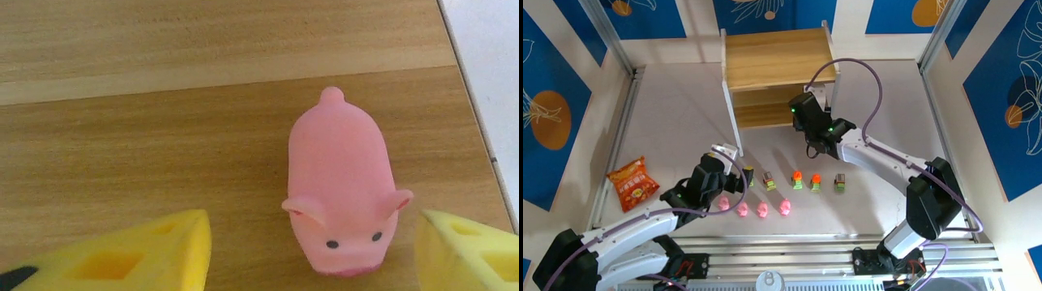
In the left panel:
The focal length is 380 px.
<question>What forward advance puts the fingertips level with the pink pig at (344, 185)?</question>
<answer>6mm</answer>
